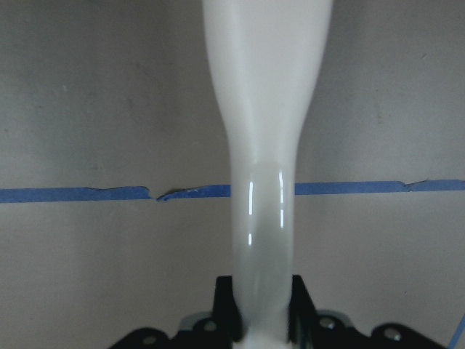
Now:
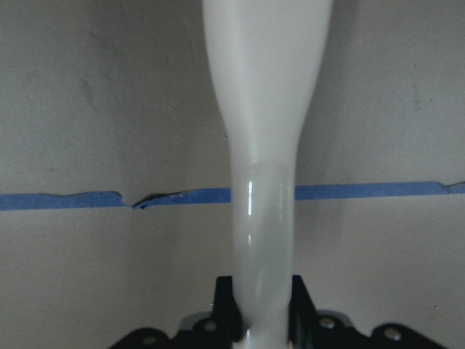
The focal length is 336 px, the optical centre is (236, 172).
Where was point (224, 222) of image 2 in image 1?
[229, 213]
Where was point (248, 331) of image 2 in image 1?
moved
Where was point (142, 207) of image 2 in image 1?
[164, 200]
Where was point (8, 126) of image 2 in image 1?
[66, 133]
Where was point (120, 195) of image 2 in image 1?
[148, 190]
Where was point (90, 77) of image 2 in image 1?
[133, 96]
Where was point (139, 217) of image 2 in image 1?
[162, 208]
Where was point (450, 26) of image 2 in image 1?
[401, 61]
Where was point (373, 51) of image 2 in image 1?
[344, 80]
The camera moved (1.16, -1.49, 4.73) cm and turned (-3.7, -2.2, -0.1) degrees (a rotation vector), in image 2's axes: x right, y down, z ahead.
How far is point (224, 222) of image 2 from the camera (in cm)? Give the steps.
Same point in image 1: (229, 213)
Lens distortion: small
With the camera's turn undone = (229, 213) rotated by (3.7, 2.2, 0.1) degrees = (242, 191)
Parallax in y = 191 - 222 = -31 px
Pixels from centre = 191 - 172 = 19 px
Depth = (focal length × move down - pixels from centre × move ahead) / parallax = (336 × (-1.49) - 19 × 4.73) / (-31) = (-500.64 - 89.87) / (-31) = -590.51 / (-31) = 19.0 cm
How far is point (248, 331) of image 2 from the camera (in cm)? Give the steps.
Same point in image 1: it moved, so can't triangulate
Depth by eye ≈ 12.6 cm
